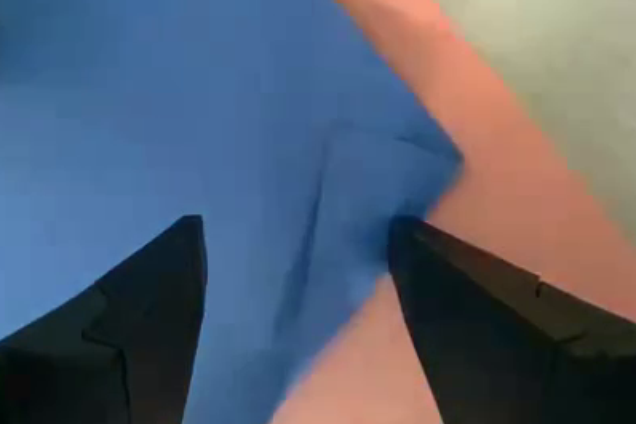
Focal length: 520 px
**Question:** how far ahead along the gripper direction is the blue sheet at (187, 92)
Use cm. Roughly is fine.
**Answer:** about 3 cm

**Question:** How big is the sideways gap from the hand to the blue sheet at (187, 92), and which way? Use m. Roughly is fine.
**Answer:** left: 0.03 m

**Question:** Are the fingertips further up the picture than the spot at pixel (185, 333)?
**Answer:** yes

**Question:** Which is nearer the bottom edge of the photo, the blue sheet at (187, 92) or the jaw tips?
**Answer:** the jaw tips

